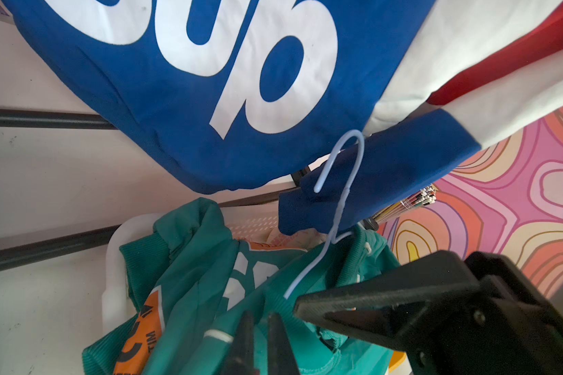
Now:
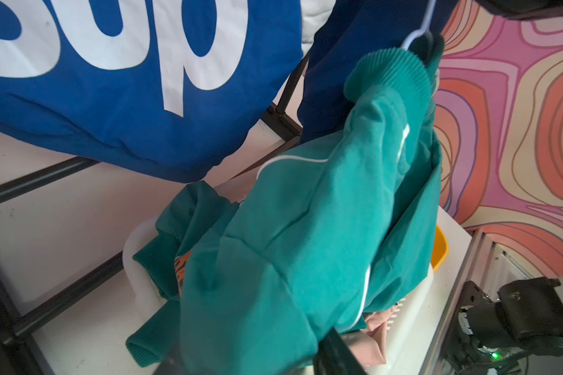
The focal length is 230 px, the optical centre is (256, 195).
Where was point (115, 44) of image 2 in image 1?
[193, 51]
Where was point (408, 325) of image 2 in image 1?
out of view
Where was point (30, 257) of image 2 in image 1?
[12, 192]
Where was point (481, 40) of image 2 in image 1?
[495, 179]
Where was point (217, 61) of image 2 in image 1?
[278, 113]
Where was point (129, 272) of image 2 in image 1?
[110, 262]
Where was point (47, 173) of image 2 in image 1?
[66, 118]
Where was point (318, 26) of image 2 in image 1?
[379, 129]
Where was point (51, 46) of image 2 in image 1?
[137, 27]
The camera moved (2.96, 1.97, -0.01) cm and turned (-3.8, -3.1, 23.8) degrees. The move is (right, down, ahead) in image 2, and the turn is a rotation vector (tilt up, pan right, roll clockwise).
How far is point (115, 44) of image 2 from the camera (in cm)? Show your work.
In image 1: (193, 51)
Lens distortion: small, but non-square pixels can throw off triangulation
Depth ~ 18.4 cm
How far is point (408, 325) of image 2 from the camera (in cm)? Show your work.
In image 1: out of view, so can't triangulate
Depth ~ 26.9 cm
